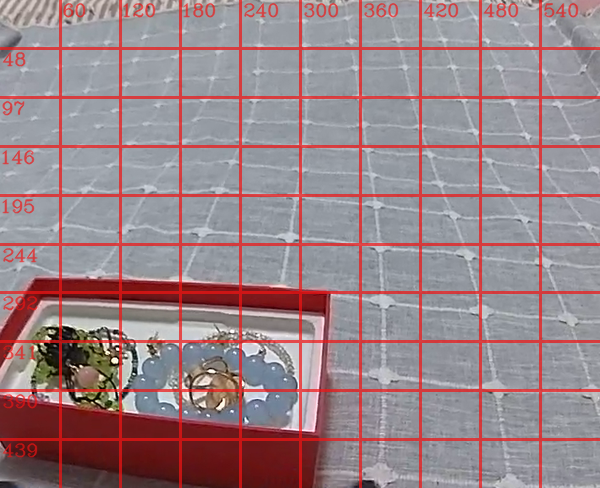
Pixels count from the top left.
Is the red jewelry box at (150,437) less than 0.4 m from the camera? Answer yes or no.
Yes
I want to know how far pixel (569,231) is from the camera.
I'd say 0.446 m.
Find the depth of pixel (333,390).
0.291 m or so.
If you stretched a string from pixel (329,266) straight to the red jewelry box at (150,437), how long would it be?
Straight line: 0.211 m.
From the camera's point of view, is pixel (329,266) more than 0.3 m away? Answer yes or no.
Yes
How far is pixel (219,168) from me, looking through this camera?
Around 0.542 m.
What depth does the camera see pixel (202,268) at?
Somewhere near 0.389 m.
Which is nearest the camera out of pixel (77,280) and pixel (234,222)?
It looks like pixel (77,280) is nearer.
